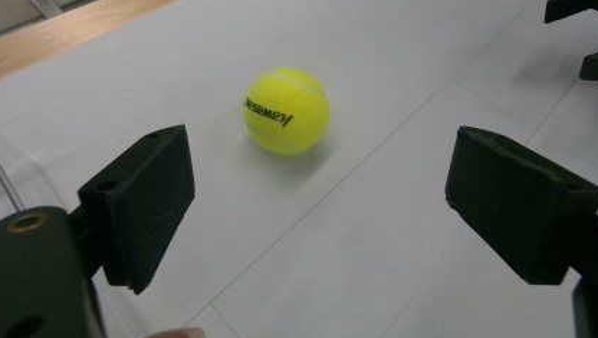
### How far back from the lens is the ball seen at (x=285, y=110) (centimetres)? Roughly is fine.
21 cm.

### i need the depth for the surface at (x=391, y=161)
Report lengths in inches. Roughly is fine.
10 in.

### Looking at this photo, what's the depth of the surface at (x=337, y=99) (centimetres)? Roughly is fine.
30 cm.

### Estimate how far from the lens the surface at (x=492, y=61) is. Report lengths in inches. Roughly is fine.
13 in.

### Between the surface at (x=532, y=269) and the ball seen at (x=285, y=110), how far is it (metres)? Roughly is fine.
0.17 m.

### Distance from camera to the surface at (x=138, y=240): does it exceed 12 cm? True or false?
False.

